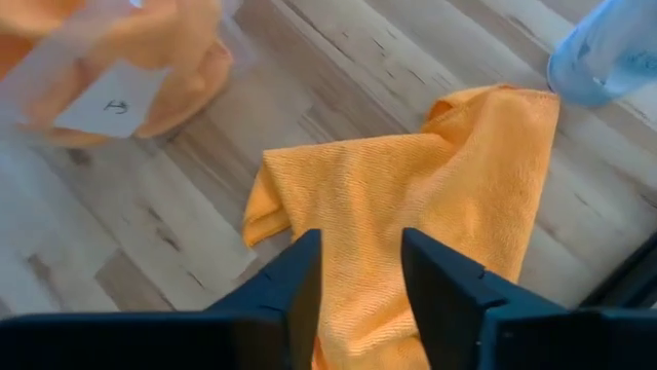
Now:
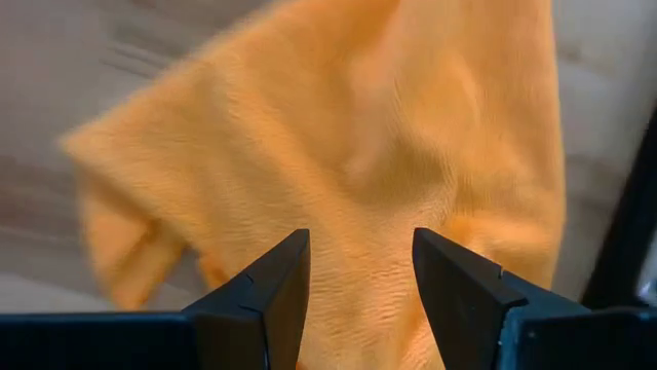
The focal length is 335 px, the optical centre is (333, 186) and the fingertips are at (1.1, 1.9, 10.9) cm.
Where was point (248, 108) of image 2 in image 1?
[352, 177]
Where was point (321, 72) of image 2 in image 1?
[395, 175]
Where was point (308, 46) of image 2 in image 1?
[395, 161]
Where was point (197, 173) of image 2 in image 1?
[313, 194]
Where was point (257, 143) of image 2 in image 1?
[348, 195]
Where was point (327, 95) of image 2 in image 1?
[393, 187]
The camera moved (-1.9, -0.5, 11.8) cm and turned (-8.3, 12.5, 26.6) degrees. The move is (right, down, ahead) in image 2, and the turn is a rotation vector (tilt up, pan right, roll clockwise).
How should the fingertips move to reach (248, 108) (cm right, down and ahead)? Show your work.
In image 1: (352, 177)
Lens distortion: small
Corrected for the turn = (352, 177) rotated by (8.3, -12.5, -26.6) degrees = (263, 138)
Disparity in y = 138 − 108 = 30 px
Pixels from centre = 138 − 186 = -48 px
Depth = (focal length × move down − pixels from centre × move ahead) / disparity = (335 × (-0.5) − (-48) × 11.8) / 30 = (-167.5 − (-566.4)) / 30 = 398.9 / 30 = 13.3 cm
Right of the camera = (x − centre x) × depth / focal length = (248 − 333) × 13.3 / 335 = -3.4 cm
Down from the camera = (y − centre y) × depth / focal length = (108 − 186) × 13.3 / 335 = -3.1 cm
Offset = (right, down, depth) − fingertips = (-3.4, -3.1, 13.3) − (1.1, 1.9, 10.9) = (-4.5, -5.0, 2.4) cm
Would closing now pinch that exact spot? no
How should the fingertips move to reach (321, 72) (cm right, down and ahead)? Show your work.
In image 1: (395, 175)
Lens distortion: small
Corrected for the turn = (395, 175) rotated by (8.3, -12.5, -26.6) degrees = (301, 118)
Disparity in y = 118 − 72 = 46 px
Pixels from centre = 118 − 186 = -68 px
Depth = (focal length × move down − pixels from centre × move ahead) / disparity = (335 × (-0.5) − (-68) × 11.8) / 46 = (-167.5 − (-802.4)) / 46 = 634.9 / 46 = 13.8 cm
Right of the camera = (x − centre x) × depth / focal length = (321 − 333) × 13.8 / 335 = -0.5 cm
Down from the camera = (y − centre y) × depth / focal length = (72 − 186) × 13.8 / 335 = -4.7 cm
Offset = (right, down, depth) − fingertips = (-0.5, -4.7, 13.8) − (1.1, 1.9, 10.9) = (-1.6, -6.6, 2.9) cm
Would closing now pinch that exact spot? no
